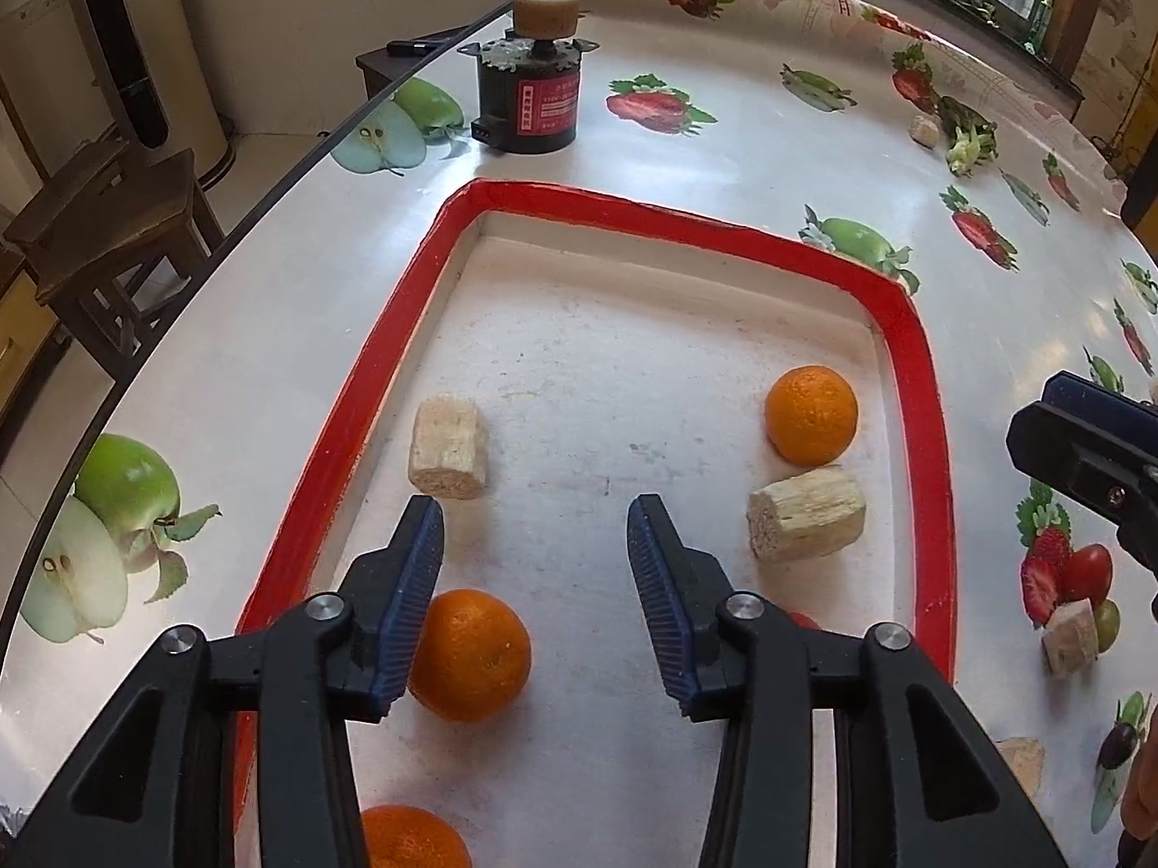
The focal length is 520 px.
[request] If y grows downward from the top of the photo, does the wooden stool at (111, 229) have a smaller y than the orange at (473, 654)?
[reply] yes
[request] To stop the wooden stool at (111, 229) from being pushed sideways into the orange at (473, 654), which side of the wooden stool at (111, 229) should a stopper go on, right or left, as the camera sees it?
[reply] right
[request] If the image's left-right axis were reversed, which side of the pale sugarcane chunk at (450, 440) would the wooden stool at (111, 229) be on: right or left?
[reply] right
